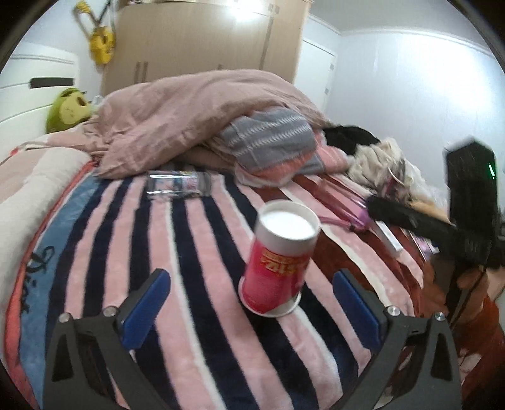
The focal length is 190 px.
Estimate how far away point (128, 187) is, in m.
0.395
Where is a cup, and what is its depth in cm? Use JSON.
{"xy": [279, 261], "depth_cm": 16.3}
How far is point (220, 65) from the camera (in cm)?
156.1
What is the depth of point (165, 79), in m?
0.552
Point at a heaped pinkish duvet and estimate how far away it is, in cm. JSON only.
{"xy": [195, 113], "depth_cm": 47.7}
